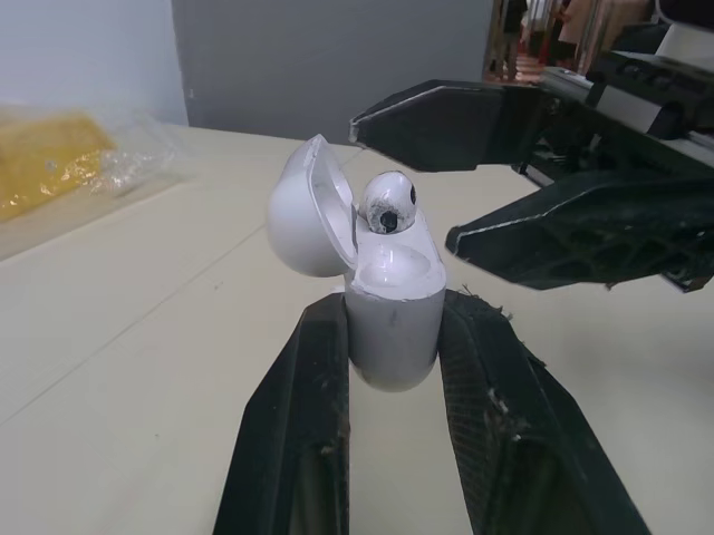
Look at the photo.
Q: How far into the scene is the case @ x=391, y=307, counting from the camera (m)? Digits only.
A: 0.079
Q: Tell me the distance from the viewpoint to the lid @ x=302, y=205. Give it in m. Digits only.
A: 0.082
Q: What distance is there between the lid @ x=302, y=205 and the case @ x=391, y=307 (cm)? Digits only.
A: 2.5
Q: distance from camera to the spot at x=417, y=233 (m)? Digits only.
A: 0.091
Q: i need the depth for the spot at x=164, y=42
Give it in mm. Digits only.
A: 857
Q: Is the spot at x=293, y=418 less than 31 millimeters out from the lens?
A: no
